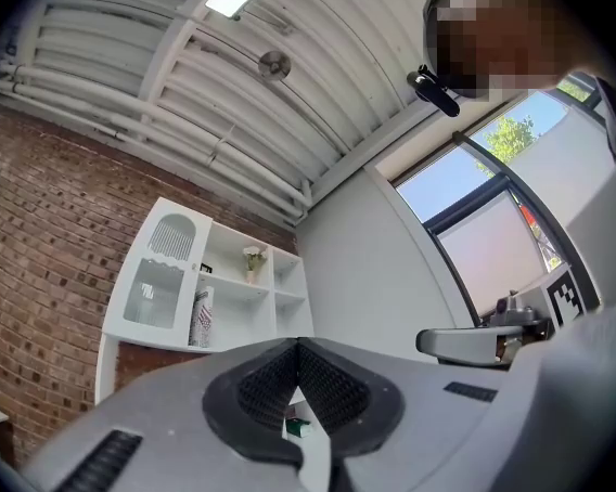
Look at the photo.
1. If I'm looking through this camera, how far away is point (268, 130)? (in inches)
Somewhere near 53.6 in.
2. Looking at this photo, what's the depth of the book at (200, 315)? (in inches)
Approximately 22.8 in.
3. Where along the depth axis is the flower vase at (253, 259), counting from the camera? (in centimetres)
It's roughly 97.7 cm from the lens.
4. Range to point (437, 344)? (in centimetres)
Roughly 11.6 cm.
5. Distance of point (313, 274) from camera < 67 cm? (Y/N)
N
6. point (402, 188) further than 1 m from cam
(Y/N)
Y
